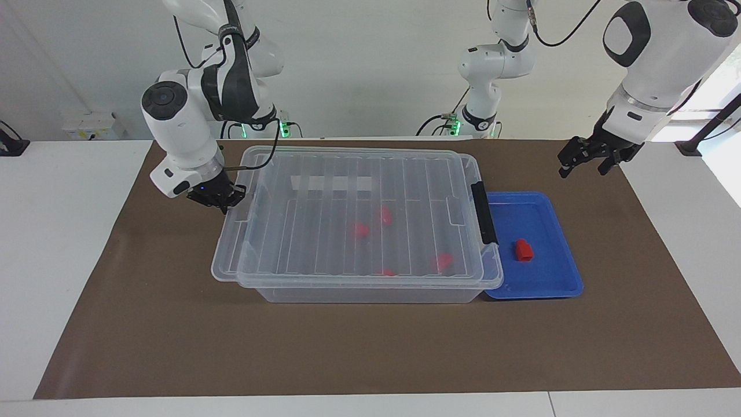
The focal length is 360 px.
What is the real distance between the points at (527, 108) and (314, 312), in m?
1.662
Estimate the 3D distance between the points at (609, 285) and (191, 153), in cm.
105.0
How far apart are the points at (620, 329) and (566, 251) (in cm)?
22.0
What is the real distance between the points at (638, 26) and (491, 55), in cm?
59.0
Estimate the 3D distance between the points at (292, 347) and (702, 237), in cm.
120.8
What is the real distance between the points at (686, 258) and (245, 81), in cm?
123.5
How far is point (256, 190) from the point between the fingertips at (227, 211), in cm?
8.5
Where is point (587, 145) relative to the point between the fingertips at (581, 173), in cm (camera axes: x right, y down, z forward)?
-3.8, -4.6, -8.4
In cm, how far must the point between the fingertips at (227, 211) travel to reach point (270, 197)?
10.5
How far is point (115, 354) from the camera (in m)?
0.822
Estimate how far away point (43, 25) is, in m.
1.483
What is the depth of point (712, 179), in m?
1.192
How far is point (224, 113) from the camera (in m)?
0.645
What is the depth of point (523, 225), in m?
1.046
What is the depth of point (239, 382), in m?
0.792
